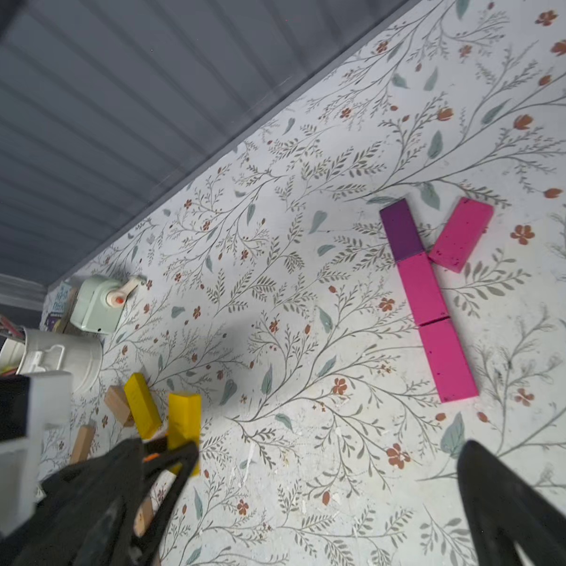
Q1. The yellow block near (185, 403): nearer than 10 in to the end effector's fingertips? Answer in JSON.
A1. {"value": true}

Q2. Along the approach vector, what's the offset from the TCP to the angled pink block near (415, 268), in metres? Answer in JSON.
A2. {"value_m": 0.211}

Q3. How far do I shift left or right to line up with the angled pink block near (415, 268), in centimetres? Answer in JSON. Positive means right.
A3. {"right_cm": 10.5}

